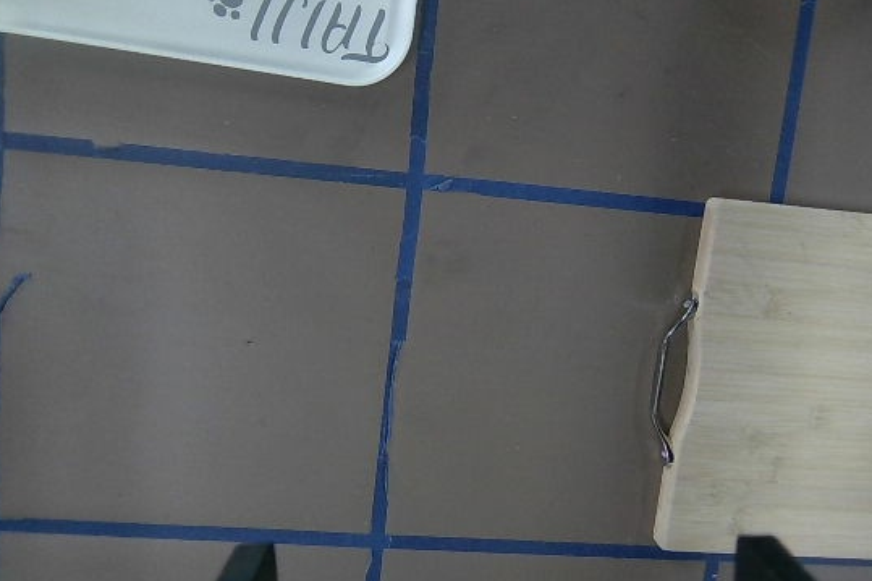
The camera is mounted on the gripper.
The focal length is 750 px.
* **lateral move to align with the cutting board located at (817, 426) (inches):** 9 to the right
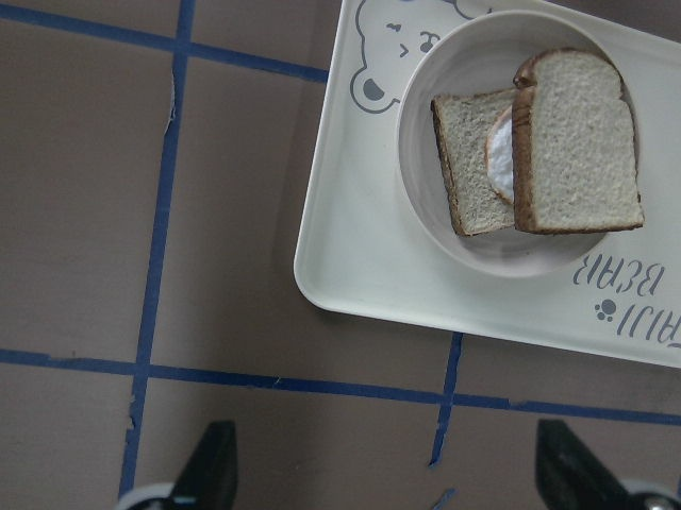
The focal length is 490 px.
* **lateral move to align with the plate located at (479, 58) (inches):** 4 to the right
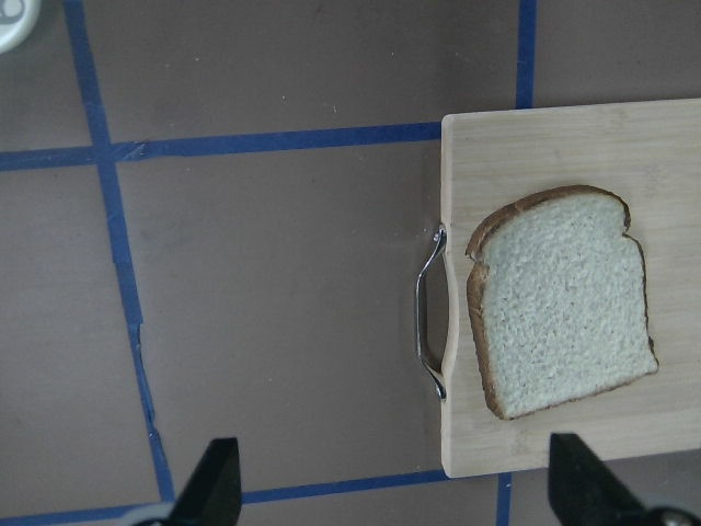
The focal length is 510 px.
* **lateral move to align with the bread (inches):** 4 to the right
